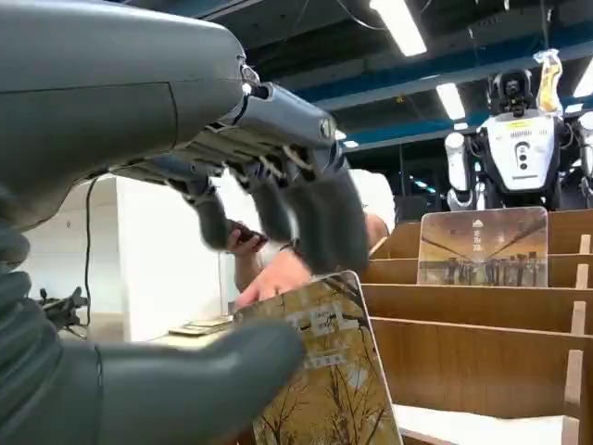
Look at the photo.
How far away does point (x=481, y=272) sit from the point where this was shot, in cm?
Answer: About 16 centimeters.
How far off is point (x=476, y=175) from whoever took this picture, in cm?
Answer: About 200 centimeters.
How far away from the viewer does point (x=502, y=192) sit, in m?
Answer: Roughly 1.92 meters.
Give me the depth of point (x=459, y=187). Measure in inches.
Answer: The depth is 77 inches.
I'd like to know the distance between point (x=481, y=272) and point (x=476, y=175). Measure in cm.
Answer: Close to 204 centimeters.
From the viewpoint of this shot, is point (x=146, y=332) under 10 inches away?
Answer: No.
